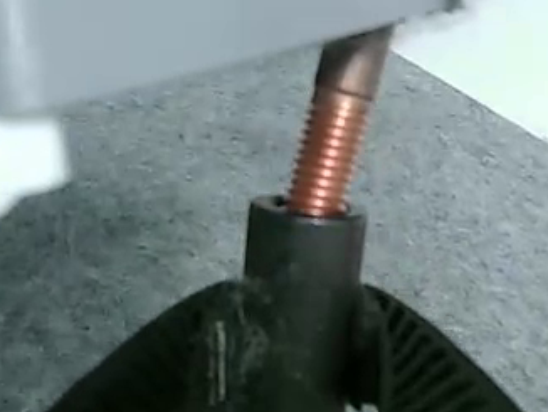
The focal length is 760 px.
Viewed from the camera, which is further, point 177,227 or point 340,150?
point 177,227

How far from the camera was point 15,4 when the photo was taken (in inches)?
2.24

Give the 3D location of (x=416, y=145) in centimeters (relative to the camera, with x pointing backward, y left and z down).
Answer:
(-44.3, -8.4, -3.6)

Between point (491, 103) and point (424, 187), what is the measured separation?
134mm

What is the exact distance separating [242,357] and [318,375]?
0.012 meters

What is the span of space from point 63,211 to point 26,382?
0.290ft

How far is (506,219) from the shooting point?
0.401 m

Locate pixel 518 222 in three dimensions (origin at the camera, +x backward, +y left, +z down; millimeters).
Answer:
(-402, -132, 9)

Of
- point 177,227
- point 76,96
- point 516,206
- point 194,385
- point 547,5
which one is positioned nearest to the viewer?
point 76,96

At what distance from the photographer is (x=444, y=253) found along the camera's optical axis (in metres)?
0.364

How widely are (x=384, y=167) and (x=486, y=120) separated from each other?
4.54 inches

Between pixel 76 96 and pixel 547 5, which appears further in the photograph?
pixel 547 5

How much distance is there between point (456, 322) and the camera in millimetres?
327

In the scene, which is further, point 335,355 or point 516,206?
point 516,206

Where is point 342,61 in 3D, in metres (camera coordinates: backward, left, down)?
(-0.108, -0.010, -0.021)

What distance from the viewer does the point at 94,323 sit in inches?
11.08

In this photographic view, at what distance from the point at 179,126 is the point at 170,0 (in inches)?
13.15

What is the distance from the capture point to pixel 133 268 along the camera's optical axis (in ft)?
1.010

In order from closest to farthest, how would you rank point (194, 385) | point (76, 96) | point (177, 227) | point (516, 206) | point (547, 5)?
point (76, 96) < point (194, 385) < point (177, 227) < point (516, 206) < point (547, 5)

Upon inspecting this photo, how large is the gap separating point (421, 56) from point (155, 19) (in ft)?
1.605

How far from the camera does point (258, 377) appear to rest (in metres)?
0.115

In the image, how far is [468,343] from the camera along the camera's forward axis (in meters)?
0.317

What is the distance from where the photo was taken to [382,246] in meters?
0.357
